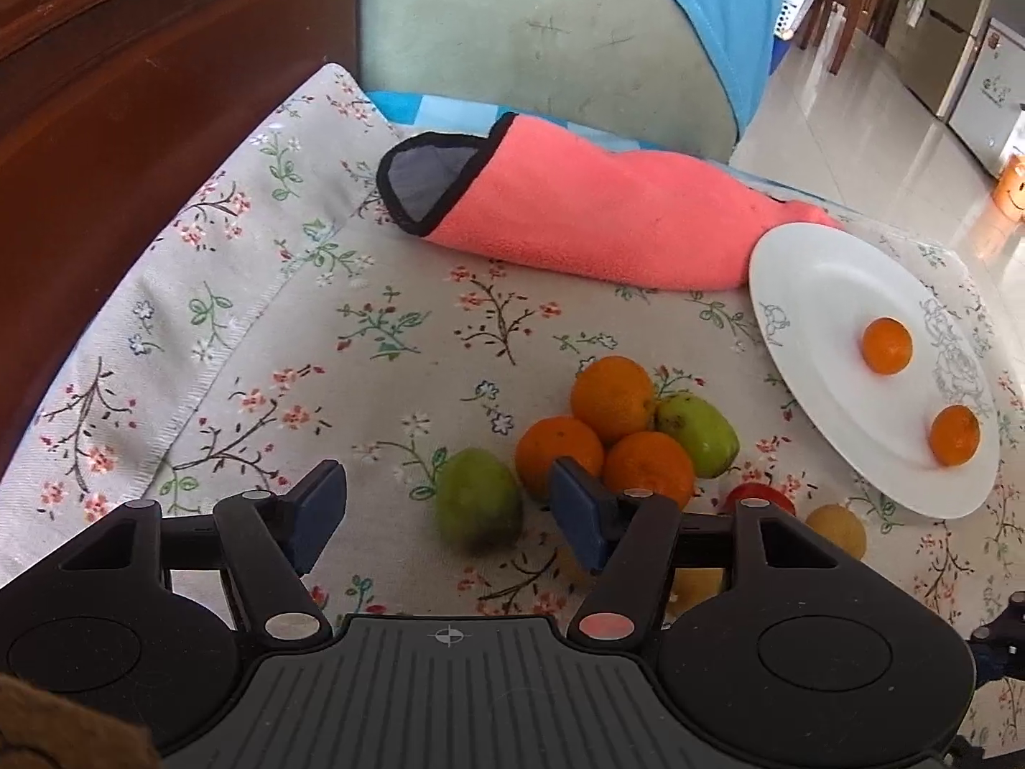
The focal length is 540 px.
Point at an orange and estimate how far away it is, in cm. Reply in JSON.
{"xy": [559, 435], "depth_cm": 17.7}
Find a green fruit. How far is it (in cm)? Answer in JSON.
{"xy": [684, 416], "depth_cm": 18.4}
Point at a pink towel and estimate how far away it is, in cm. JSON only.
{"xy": [536, 195], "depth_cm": 25.3}
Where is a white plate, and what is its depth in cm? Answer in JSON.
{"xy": [819, 283], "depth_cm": 26.5}
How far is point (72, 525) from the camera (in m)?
0.148
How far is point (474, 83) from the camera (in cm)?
39.1
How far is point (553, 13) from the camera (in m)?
0.331
